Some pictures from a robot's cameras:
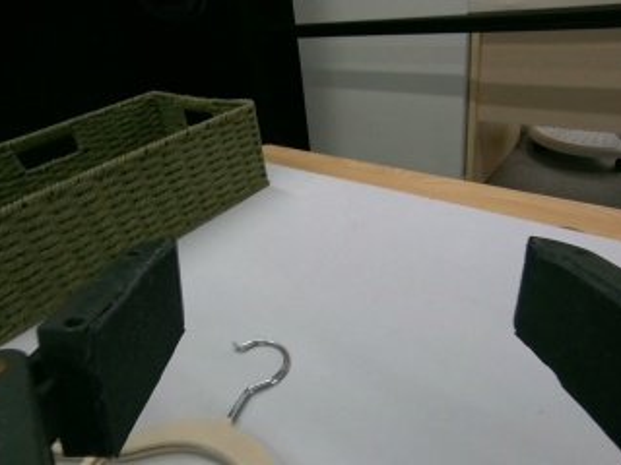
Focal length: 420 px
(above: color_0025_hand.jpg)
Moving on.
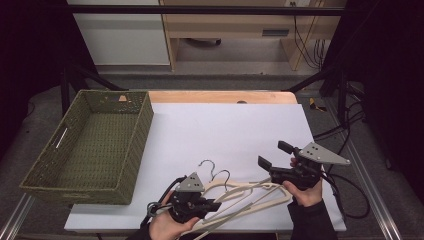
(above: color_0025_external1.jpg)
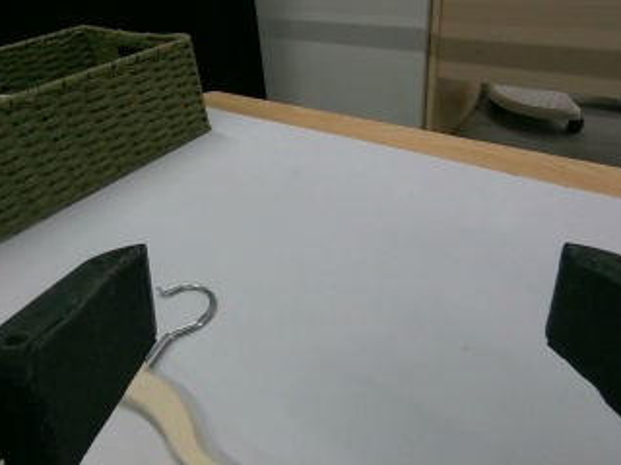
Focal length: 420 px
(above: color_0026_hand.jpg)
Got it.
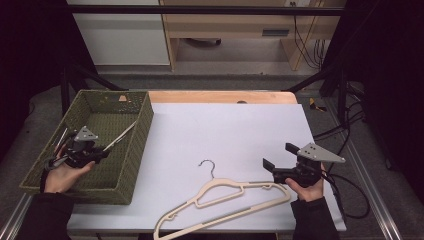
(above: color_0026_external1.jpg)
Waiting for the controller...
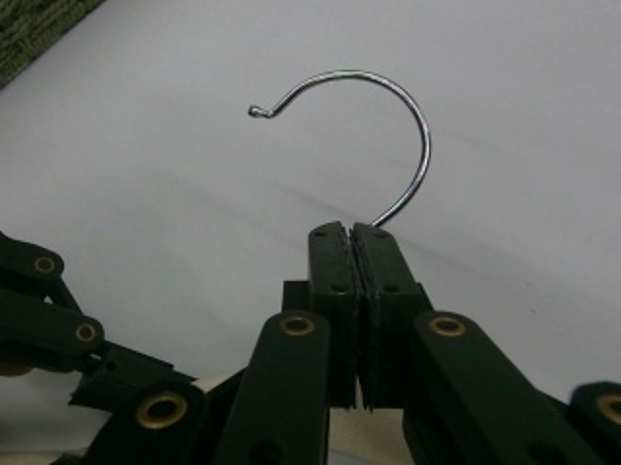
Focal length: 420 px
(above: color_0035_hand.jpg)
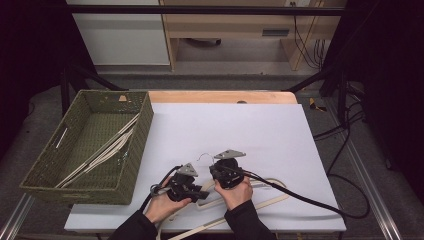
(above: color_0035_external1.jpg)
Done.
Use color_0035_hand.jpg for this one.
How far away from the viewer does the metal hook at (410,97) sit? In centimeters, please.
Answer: 19.4 cm
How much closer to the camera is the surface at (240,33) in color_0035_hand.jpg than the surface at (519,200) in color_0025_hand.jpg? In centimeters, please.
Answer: 26.8 cm
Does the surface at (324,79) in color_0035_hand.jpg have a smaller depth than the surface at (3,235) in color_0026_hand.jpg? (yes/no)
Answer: Yes
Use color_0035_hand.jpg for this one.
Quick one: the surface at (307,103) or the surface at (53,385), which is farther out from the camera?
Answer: The surface at (307,103)
